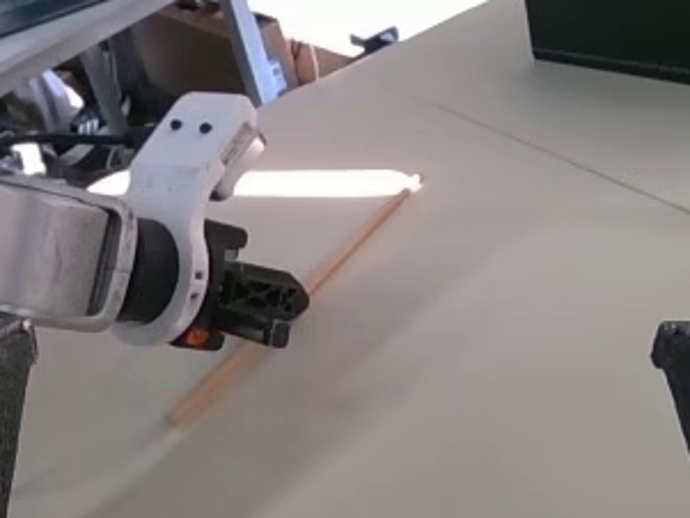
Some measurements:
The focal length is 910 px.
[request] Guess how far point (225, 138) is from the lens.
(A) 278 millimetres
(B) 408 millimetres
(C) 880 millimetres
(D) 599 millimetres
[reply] B
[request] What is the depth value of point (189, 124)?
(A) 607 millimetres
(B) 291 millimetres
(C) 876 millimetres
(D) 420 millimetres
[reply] D
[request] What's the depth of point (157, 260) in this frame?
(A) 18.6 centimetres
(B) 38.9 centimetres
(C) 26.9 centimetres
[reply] B
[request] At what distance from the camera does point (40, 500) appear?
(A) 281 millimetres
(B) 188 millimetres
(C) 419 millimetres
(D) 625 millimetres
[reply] C
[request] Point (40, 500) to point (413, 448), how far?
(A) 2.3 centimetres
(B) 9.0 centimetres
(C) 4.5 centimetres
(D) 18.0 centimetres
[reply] D
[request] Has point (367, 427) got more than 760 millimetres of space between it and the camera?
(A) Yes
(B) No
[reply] B
